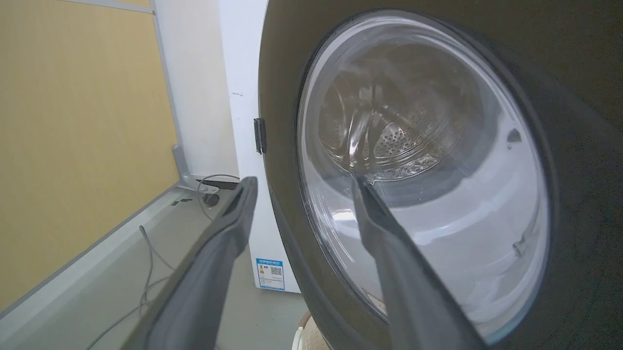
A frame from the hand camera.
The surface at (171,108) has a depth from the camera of 1.00 m.
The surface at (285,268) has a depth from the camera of 0.58 m.
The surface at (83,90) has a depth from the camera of 0.67 m.
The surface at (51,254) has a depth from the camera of 0.62 m.
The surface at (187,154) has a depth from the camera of 1.10 m.
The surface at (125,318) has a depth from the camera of 0.59 m.
